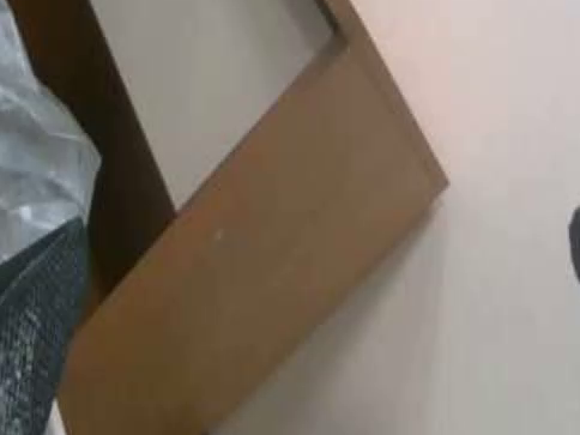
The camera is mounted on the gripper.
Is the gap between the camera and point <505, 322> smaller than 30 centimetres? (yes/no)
No.
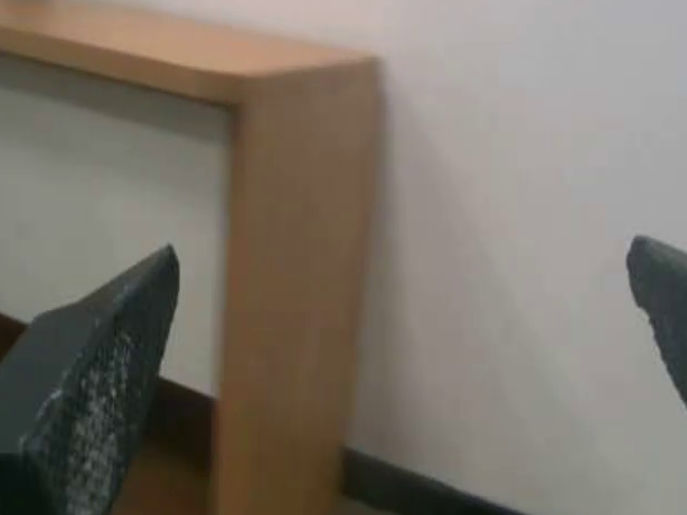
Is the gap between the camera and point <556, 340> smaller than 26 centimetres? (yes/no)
No.
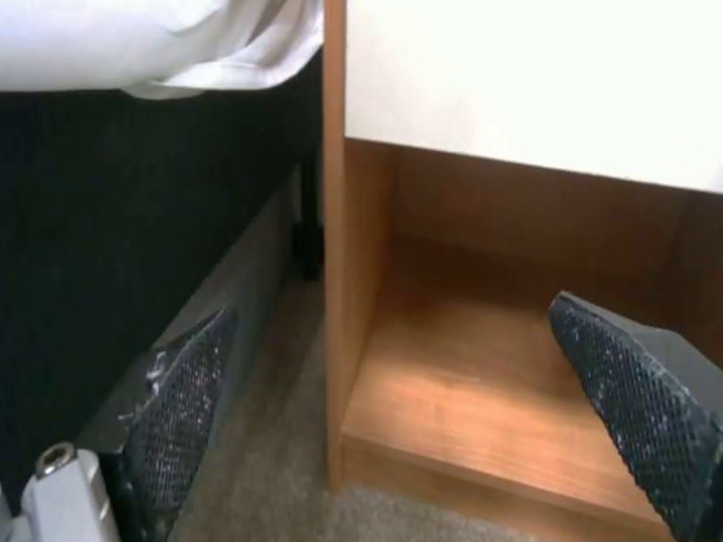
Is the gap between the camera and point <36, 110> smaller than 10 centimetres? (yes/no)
No.
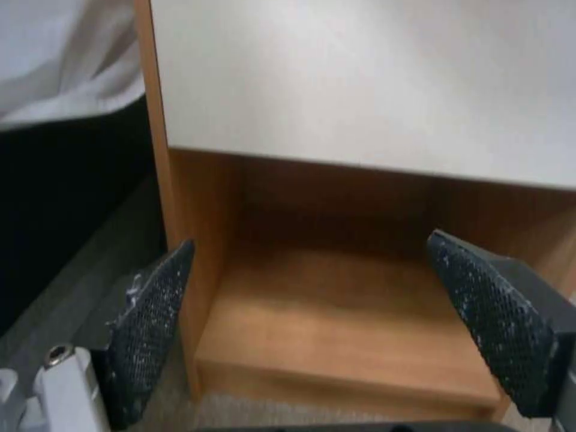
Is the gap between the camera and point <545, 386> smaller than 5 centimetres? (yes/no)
No.
